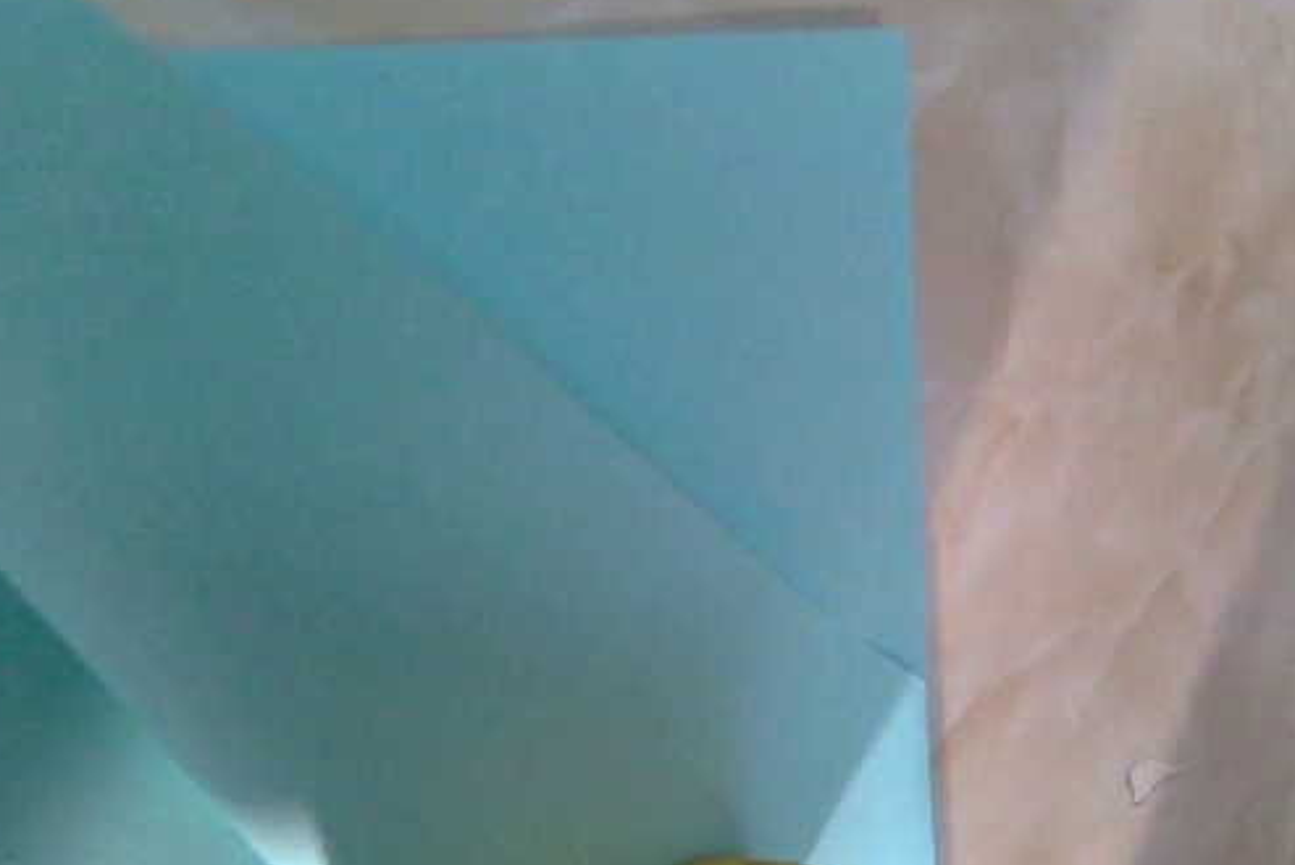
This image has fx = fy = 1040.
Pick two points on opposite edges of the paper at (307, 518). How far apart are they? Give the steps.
Real span ~ 3.5 cm
Edges: (122, 698), (546, 289)
Span in pixels = sqrt((546 - 122)**2 + (698 - 289)**2) = 589 px
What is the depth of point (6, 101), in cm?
4.9
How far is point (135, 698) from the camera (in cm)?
5.8
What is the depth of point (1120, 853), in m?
0.147
